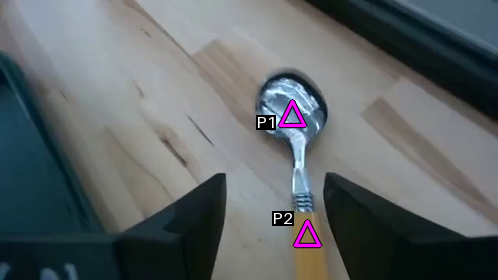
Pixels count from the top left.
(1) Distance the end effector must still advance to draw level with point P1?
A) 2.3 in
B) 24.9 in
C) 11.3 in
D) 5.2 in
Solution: A)
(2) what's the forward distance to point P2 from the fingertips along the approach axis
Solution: 0.4 in
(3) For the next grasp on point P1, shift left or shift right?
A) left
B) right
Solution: B)
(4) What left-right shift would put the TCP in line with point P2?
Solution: 0.7 in to the right
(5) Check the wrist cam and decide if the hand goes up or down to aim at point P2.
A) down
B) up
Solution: A)
